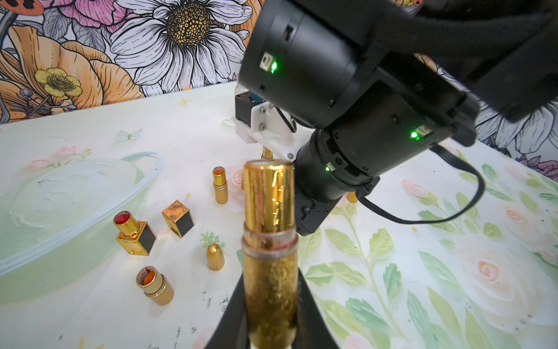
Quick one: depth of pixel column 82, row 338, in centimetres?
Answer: 18.5 centimetres
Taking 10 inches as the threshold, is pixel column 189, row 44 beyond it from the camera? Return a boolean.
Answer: true
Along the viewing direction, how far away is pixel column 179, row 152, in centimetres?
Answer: 36.1 centimetres
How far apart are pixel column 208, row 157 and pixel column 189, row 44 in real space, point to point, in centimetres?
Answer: 31.4 centimetres
